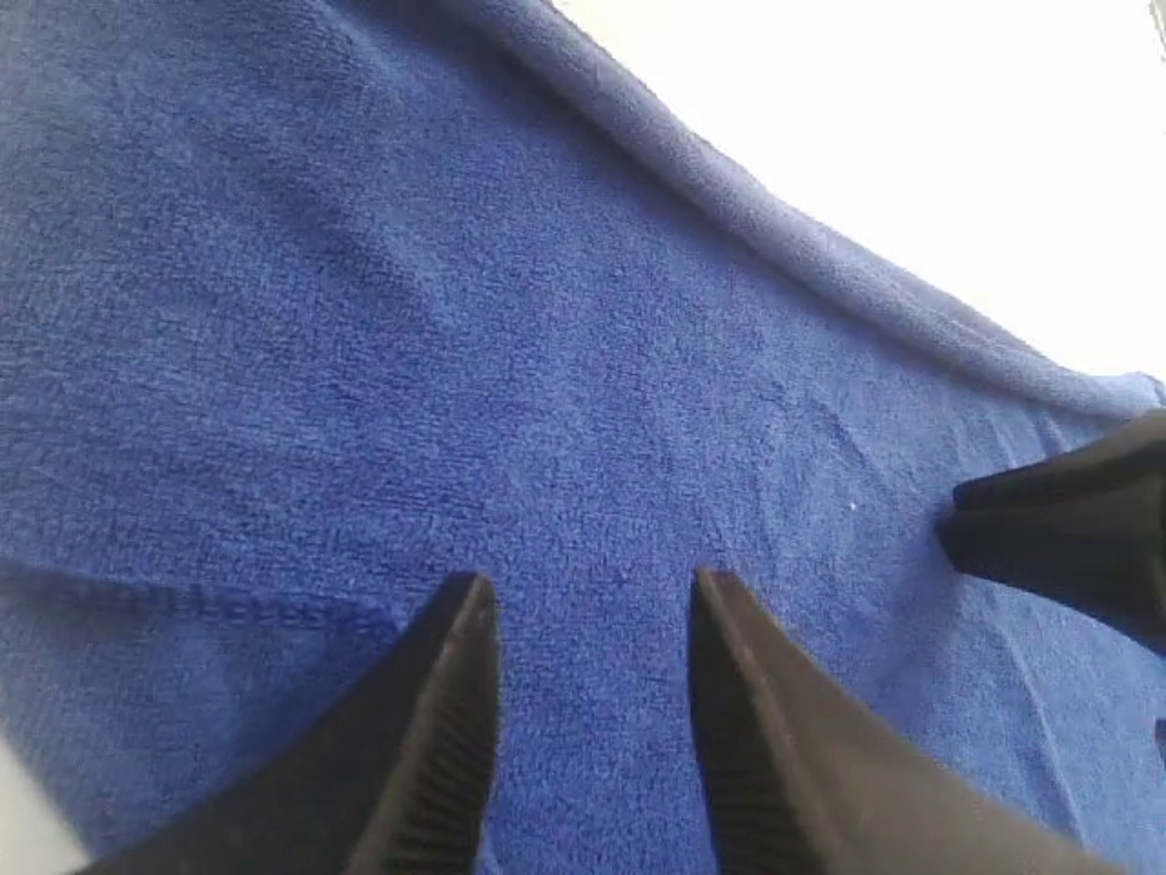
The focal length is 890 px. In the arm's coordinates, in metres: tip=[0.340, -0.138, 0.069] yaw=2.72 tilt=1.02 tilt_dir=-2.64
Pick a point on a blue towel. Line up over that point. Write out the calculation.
Blue towel: pixel (387, 301)
Spot straight below the gripper: (386, 664)
Offset right in the picture ≈ -0.006 m
Offset up in the picture ≈ 0.067 m
Picture right, in the arm's axes = (cos(yaw), sin(yaw)) = (cos(2.72), sin(2.72)) = (-0.912, 0.409)
Picture up, in the arm's axes = (-sin(yaw), cos(yaw)) = (-0.409, -0.912)
Move = offset right × picture right + offset up × picture up = -0.006 × (-0.912, 0.409) + 0.067 × (-0.409, -0.912) = (-0.022, -0.064) m
Target = tip + move = (0.340, -0.138) + (-0.022, -0.064) = (0.318, -0.202) m
Distance to move = √((-0.022)² + (-0.064)²) = 0.068 m
Lined up already (within 0.02 m)? 0.068 ≥ 0.02, so no
